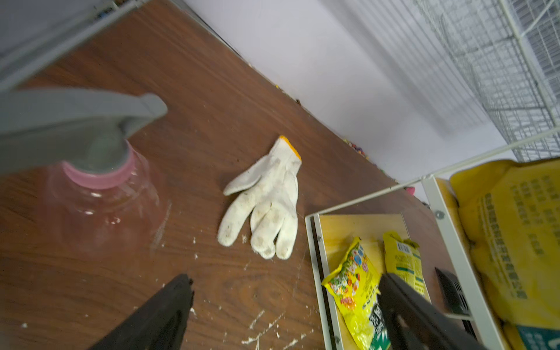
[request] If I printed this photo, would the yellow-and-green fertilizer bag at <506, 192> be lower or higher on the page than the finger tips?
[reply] Higher
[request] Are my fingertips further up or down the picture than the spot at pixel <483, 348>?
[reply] Up
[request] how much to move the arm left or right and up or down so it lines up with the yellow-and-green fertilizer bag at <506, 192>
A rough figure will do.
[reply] Right by 7 inches, up by 0 inches
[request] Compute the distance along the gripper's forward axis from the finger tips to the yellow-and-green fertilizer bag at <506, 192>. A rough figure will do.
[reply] 3 inches
